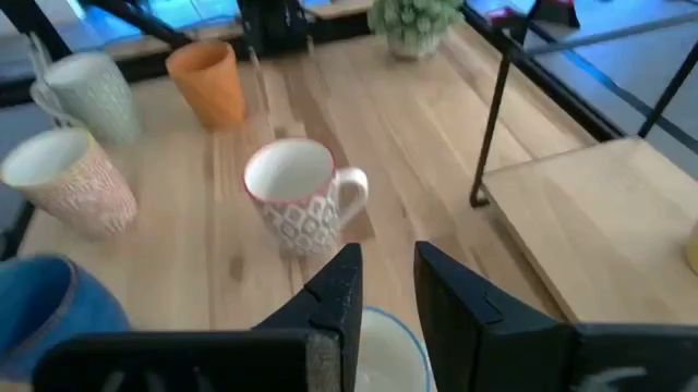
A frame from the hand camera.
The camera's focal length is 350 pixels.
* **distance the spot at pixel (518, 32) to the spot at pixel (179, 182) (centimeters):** 61.8
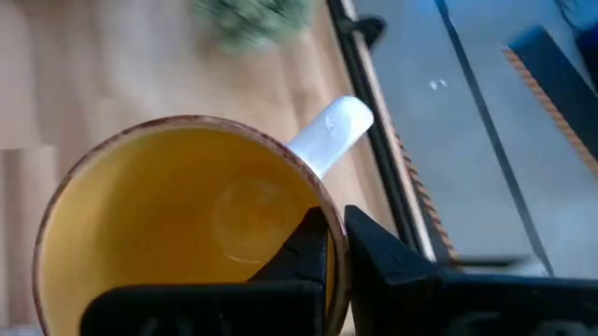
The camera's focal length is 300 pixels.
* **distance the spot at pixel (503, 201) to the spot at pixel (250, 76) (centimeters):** 163.5
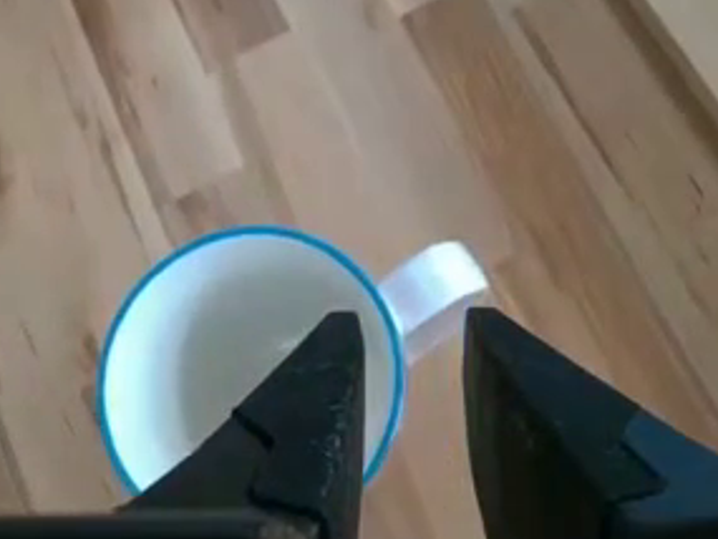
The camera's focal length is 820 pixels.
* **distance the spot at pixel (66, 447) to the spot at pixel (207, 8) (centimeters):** 20.2
